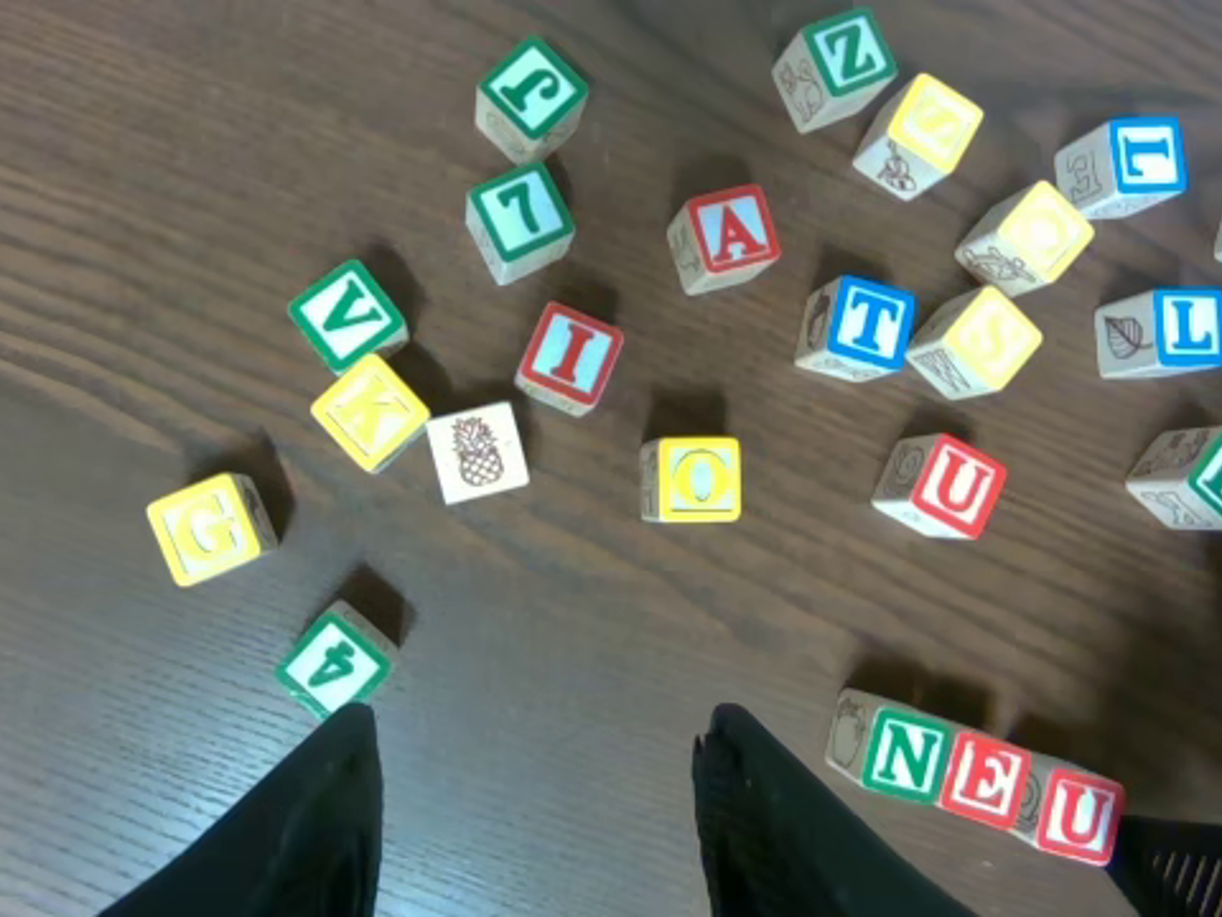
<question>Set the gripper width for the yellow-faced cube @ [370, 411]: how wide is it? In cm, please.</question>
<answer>3.0 cm.</answer>
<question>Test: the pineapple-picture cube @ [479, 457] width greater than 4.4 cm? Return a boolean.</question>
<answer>False</answer>
